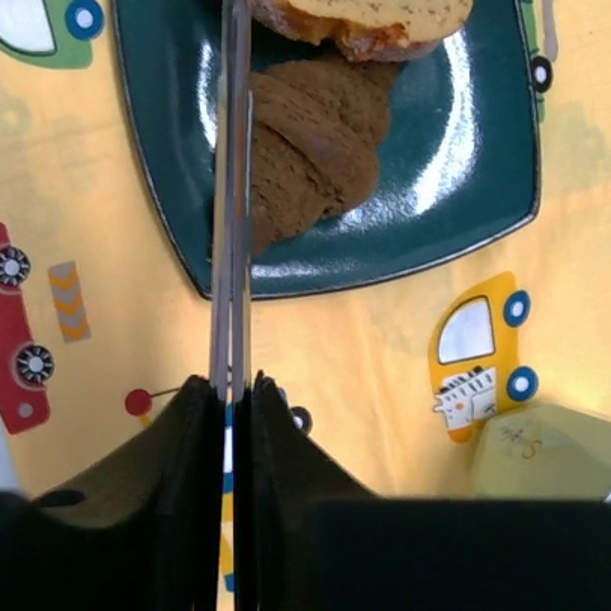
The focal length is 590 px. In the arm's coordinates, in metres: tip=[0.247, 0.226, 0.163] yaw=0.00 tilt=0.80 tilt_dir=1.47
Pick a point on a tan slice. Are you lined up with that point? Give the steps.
Tan slice: at (383, 6)
Spot straight below the gripper: (215, 330)
Gap right in the picture ≈ 0.062 m
Gap up in the picture ≈ 0.132 m
Picture right, in the arm's axes = (cos(yaw), sin(yaw)) = (cos(0.00), sin(0.00)) = (1.000, 0.000)
Picture up, in the arm's axes = (-sin(yaw), cos(yaw)) = (0.000, 1.000)
Move = gap right × picture right + gap up × picture up = 0.062 × (1.000, 0.000) + 0.132 × (0.000, 1.000) = (0.062, 0.132) m
Goal = tip + move = (0.247, 0.226) + (0.062, 0.132) = (0.309, 0.358) m
Length of the move = √(0.062² + 0.132²) = 0.146 m
Lined up (within 0.02 m)? 0.146 ≥ 0.02, so no
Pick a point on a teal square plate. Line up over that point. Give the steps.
Teal square plate: at (459, 151)
Spot straight below the gripper: (215, 330)
Gap right in the picture ≈ 0.114 m
Gap up in the picture ≈ 0.087 m
Picture right, in the arm's axes = (cos(yaw), sin(yaw)) = (cos(0.00), sin(0.00)) = (1.000, 0.000)
Picture up, in the arm's axes = (-sin(yaw), cos(yaw)) = (0.000, 1.000)
Move = gap right × picture right + gap up × picture up = 0.114 × (1.000, 0.000) + 0.087 × (0.000, 1.000) = (0.114, 0.087) m
Goal = tip + move = (0.247, 0.226) + (0.114, 0.087) = (0.361, 0.313) m
Length of the move = √(0.114² + 0.087²) = 0.143 m
Lined up before moving (within 0.02 m)? 0.143 ≥ 0.02, so no
